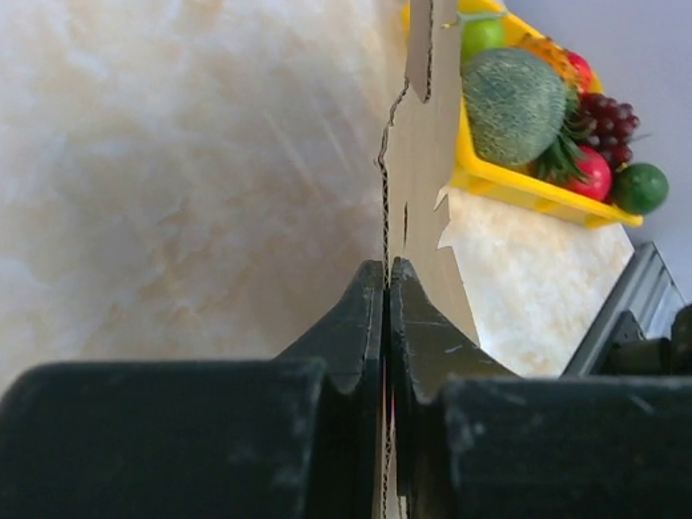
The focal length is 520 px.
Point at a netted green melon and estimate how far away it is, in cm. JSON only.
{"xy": [515, 95], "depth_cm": 46.9}
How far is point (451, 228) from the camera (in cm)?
50.9
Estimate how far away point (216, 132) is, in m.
0.365
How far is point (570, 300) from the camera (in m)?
0.619
